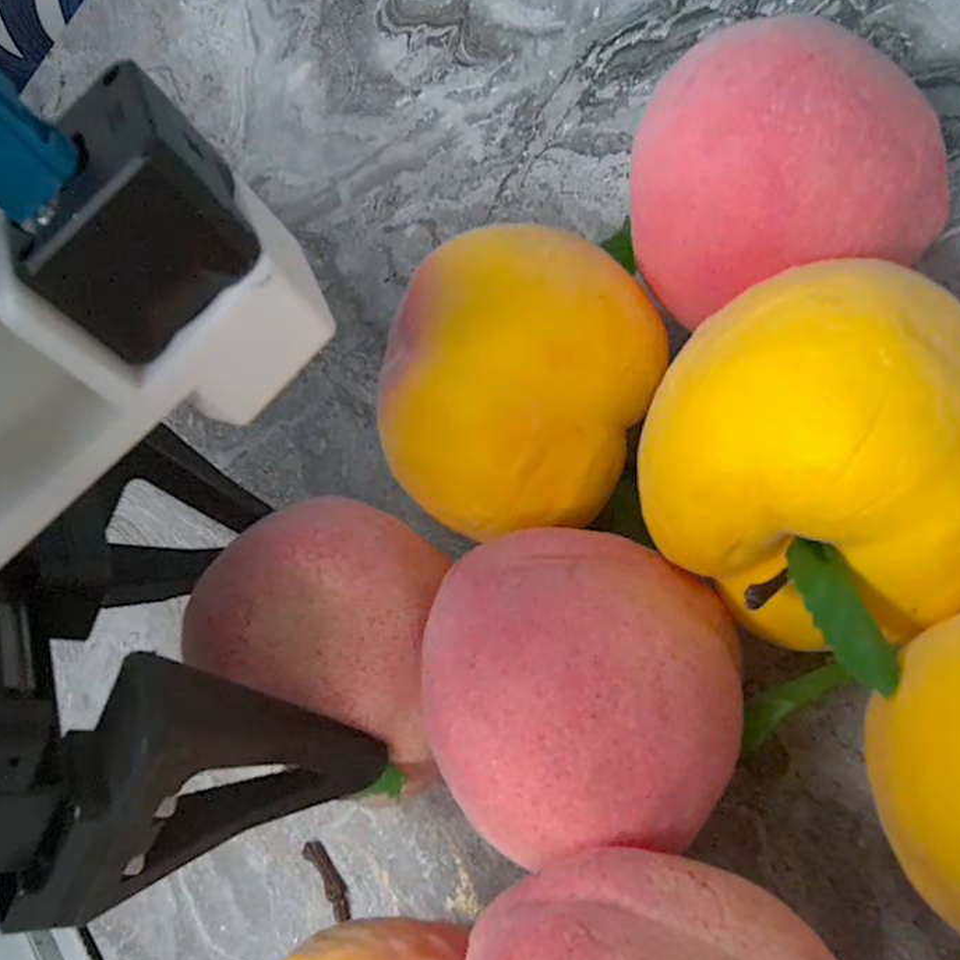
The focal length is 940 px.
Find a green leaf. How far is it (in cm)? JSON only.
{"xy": [825, 581], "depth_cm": 18.5}
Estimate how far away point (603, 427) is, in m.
0.24
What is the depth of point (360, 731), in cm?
22.4
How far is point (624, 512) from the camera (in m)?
0.26
